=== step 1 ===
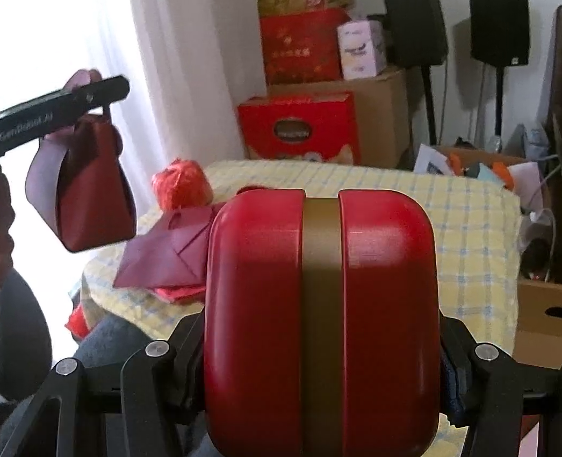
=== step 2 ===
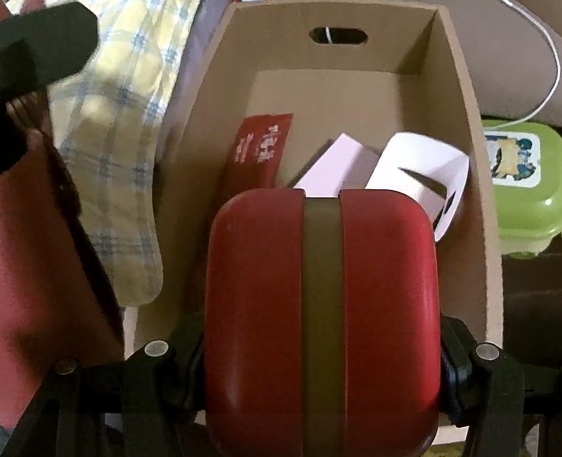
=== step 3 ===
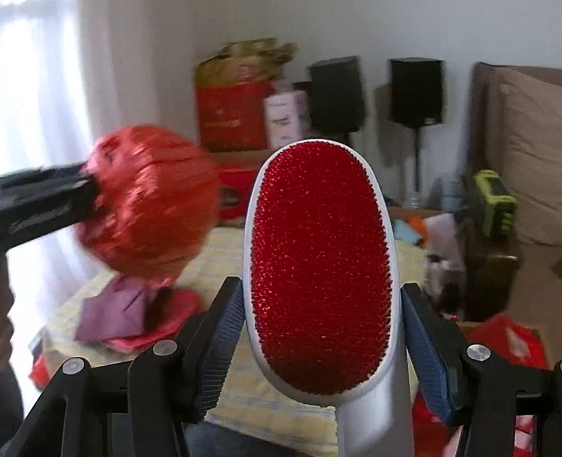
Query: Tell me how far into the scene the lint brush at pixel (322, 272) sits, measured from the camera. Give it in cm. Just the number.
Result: 11.3
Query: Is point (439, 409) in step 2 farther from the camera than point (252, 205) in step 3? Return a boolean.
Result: False
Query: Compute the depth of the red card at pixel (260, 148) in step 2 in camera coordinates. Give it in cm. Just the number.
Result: 33.1
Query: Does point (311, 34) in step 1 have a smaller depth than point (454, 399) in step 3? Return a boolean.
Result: False
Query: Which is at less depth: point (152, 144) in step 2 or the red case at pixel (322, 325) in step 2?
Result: red case at pixel (322, 325) in step 2
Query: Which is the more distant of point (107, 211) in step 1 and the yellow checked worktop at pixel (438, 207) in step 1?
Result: yellow checked worktop at pixel (438, 207) in step 1
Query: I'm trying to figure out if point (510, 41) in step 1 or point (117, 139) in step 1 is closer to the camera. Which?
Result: point (117, 139) in step 1
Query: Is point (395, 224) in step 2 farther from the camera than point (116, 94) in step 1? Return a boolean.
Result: False
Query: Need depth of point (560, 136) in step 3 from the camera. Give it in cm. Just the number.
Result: 68.4
